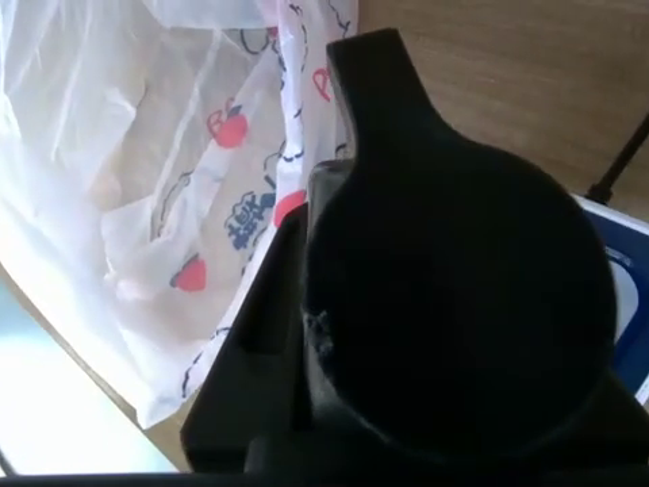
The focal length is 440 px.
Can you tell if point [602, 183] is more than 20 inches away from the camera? No.
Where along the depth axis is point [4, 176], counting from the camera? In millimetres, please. 253 millimetres.
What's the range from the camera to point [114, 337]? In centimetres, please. 25.8 centimetres.
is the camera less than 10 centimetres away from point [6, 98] No.
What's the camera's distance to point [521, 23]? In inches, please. 8.0 inches.
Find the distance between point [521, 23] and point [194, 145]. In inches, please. 8.7 inches.
